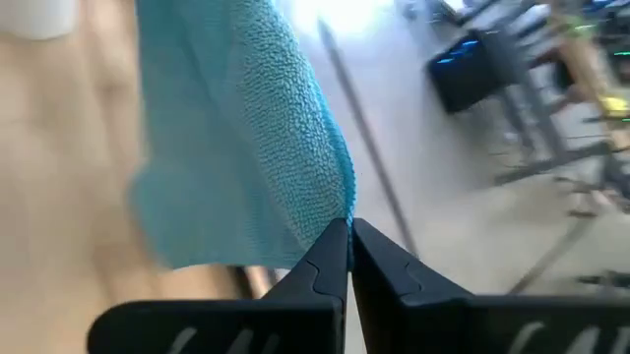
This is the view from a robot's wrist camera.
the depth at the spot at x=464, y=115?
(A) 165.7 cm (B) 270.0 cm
B
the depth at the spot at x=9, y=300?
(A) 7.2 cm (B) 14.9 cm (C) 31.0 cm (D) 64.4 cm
C
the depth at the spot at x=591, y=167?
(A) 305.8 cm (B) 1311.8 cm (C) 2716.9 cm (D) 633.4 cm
A
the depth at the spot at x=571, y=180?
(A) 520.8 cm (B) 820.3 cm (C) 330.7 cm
C
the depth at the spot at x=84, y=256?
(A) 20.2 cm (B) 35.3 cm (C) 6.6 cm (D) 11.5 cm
B
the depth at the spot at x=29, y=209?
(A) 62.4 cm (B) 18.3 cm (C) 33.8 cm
C
